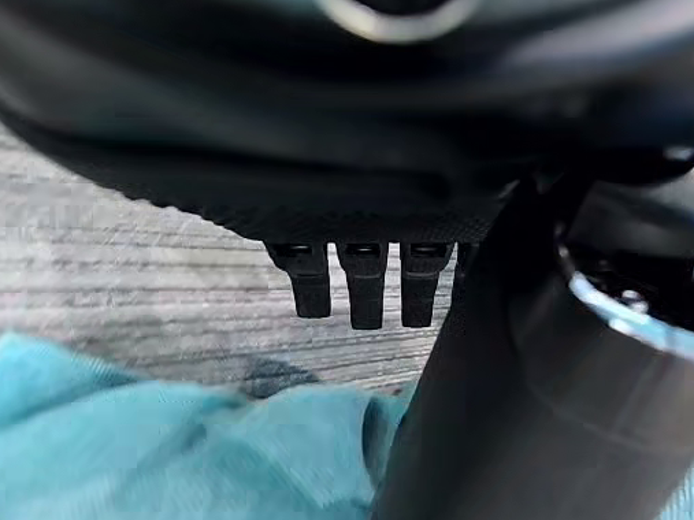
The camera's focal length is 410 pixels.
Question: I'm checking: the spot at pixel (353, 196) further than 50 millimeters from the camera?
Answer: yes

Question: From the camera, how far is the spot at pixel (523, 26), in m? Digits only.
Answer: 0.044

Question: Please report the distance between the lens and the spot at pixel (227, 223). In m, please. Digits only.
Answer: 0.090

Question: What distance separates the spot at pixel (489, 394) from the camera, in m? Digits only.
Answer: 0.059

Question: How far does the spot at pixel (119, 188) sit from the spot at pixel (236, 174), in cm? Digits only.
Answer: 2.4

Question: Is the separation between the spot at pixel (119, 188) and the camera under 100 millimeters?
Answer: yes

